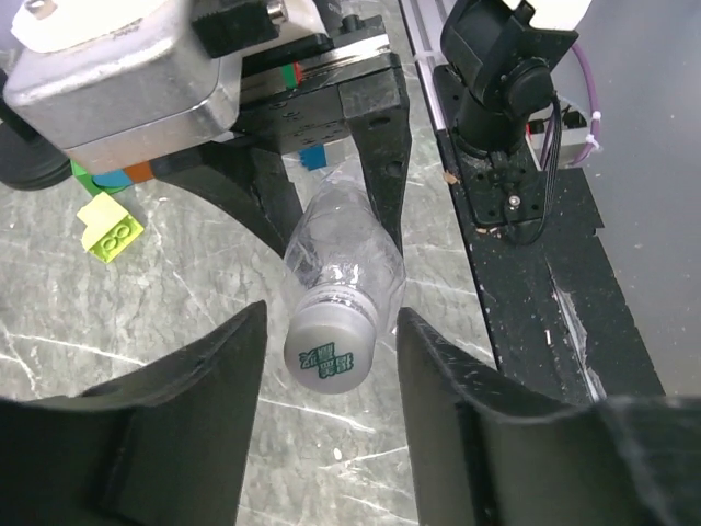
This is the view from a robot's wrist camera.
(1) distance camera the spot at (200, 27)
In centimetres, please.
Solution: 8.0 centimetres
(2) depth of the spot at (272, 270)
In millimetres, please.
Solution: 386 millimetres
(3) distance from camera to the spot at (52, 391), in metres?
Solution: 0.352 metres
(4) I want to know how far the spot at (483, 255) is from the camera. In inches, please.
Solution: 14.9 inches
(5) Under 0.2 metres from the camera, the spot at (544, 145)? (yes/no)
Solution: no
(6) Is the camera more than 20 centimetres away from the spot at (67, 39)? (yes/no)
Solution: no
